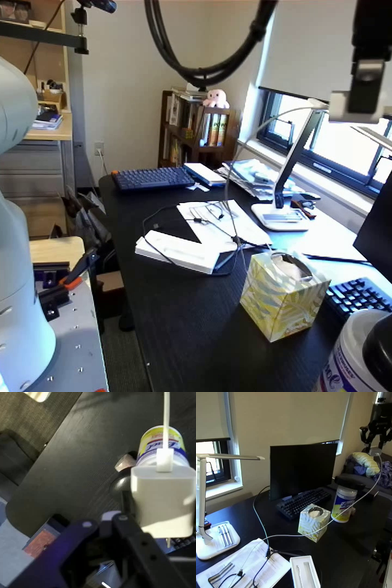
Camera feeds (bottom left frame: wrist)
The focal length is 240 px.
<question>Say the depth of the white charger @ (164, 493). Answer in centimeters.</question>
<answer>Close to 15.0 cm.</answer>
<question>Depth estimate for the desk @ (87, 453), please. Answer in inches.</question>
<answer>Looks like 25.7 in.</answer>
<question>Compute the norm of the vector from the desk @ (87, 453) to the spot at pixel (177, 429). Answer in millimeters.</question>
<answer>~243 mm</answer>
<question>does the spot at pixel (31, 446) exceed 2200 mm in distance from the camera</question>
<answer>No.</answer>
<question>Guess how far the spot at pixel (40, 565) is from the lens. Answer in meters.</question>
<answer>Close to 0.094 m.</answer>
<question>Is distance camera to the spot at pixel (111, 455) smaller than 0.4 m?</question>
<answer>No.</answer>
